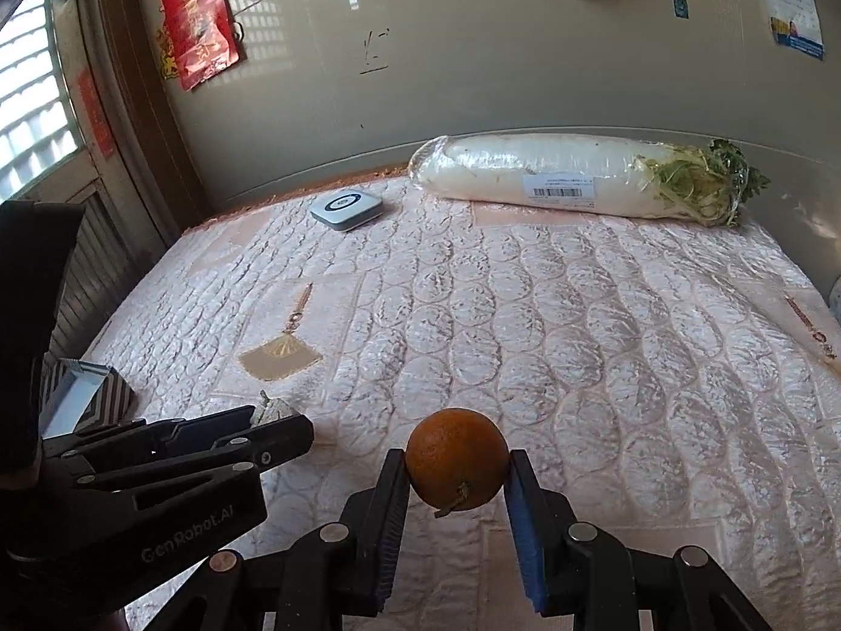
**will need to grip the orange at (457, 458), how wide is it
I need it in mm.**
~31mm

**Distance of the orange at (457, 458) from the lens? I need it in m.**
~0.103m

